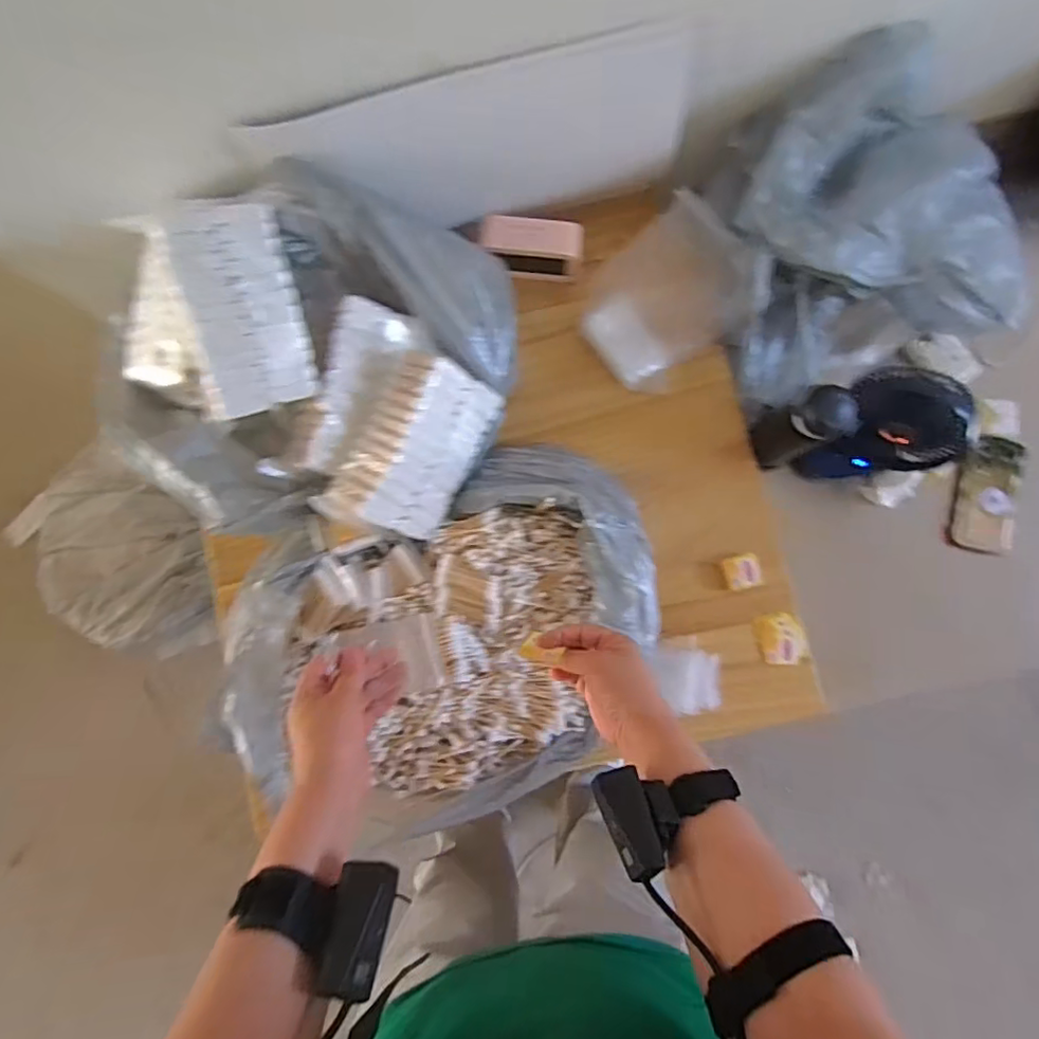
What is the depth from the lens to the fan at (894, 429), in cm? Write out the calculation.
Edges: (790, 464), (968, 446)
True span across the line of sight ≈ 23.3 cm
Apparent span = sqrt((968 - 790)^2 + (464 - 446)^2) = 179 px
Focal length ≈ 620 px
Distance from the camera = focal length * true span / apparent span = 620 * 23.3 / 179 = 80.7 cm
